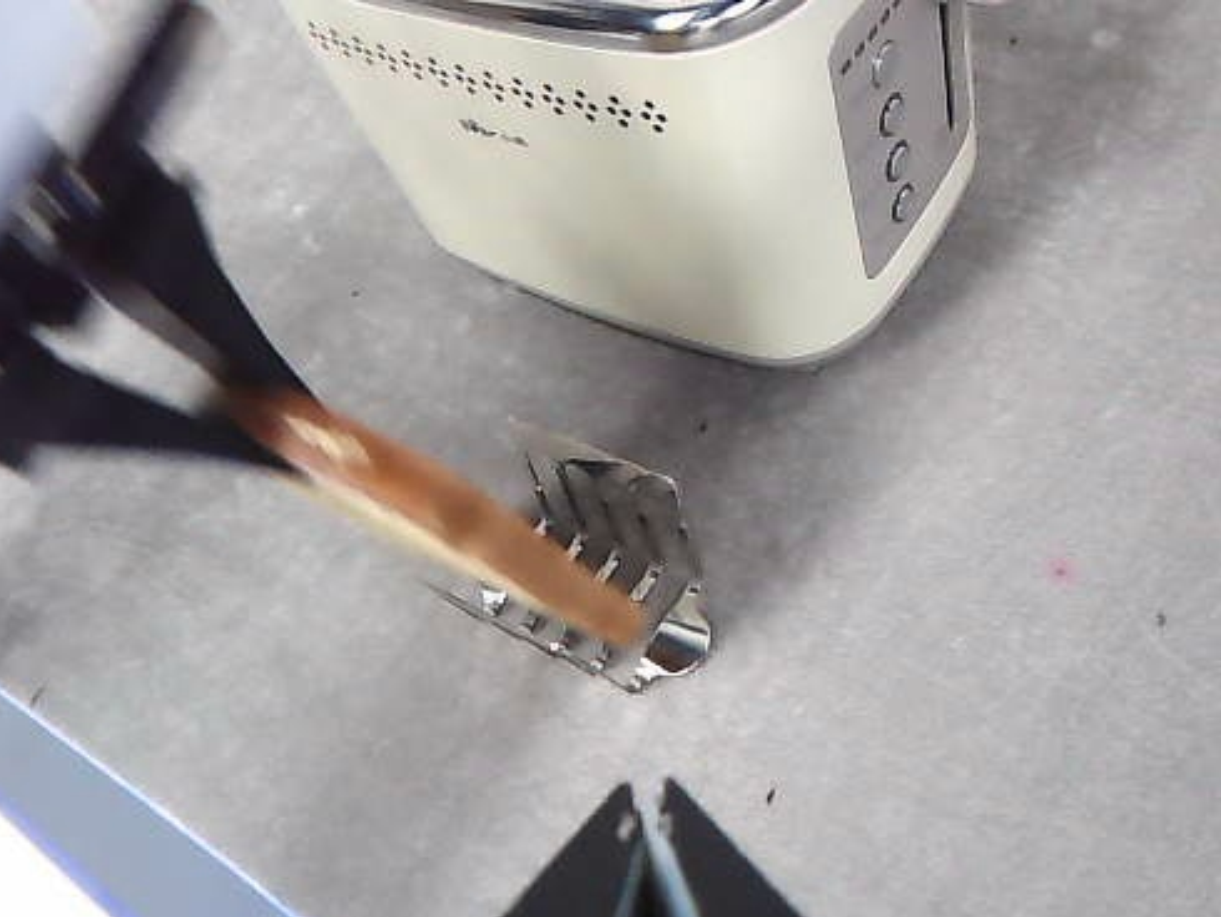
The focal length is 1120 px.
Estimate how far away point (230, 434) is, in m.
0.301
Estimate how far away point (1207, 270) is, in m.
0.440
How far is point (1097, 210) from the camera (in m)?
0.467
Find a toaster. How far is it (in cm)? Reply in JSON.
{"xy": [723, 175], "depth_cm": 36.6}
